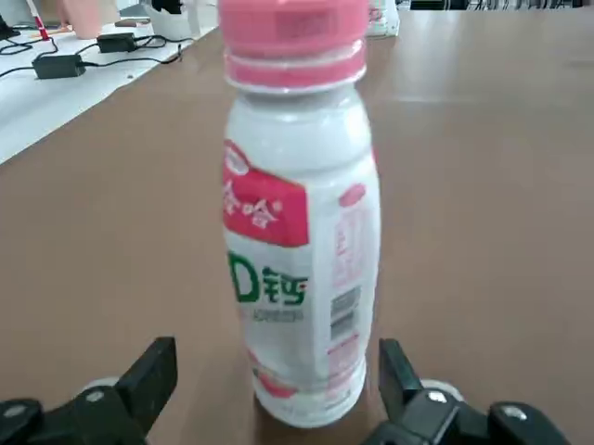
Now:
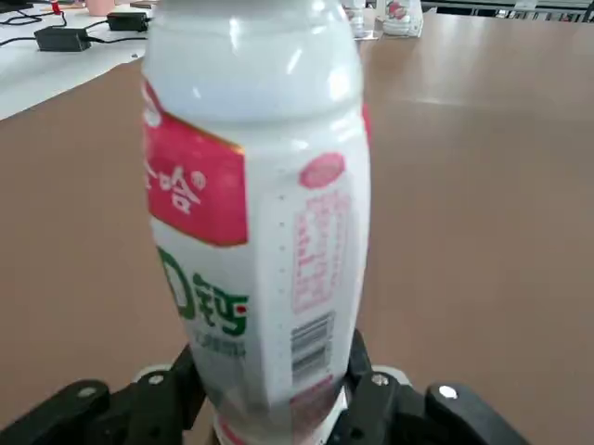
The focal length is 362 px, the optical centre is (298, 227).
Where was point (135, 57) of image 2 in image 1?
[131, 78]
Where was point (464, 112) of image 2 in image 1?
[444, 108]
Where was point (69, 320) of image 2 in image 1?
[126, 320]
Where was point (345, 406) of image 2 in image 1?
[368, 359]
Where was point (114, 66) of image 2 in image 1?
[115, 89]
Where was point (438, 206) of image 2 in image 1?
[427, 196]
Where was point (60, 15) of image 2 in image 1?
[50, 41]
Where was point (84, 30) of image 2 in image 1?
[77, 55]
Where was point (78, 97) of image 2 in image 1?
[87, 123]
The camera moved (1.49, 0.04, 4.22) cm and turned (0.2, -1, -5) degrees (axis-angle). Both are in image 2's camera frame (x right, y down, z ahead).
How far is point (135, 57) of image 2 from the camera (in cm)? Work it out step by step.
Same point in image 1: (131, 78)
Lens distortion: small
Corrected for the turn = (131, 78) rotated by (-0.2, 1, 5) degrees = (152, 67)
Shift in x = 152 - 135 = 17 px
Pixels from centre = 152 - 298 = -146 px
Depth = (focal length * move right - pixels from centre * move ahead) / shift = (362 * 1.49 - (-146) * 4.22) / 17 = (539.38 - (-616.12)) / 17 = 1155.5 / 17 = 68.0 cm
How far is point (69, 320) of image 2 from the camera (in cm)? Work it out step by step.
Same point in image 1: (126, 320)
Lens distortion: small
Corrected for the turn = (126, 320) rotated by (-0.2, 1, 5) degrees = (126, 306)
Shift in x = 126 - 69 = 57 px
Pixels from centre = 126 - 298 = -172 px
Depth = (focal length * move right - pixels from centre * move ahead) / shift = (362 * 1.49 - (-172) * 4.22) / 57 = (539.38 - (-725.84)) / 57 = 1265.22 / 57 = 22.2 cm
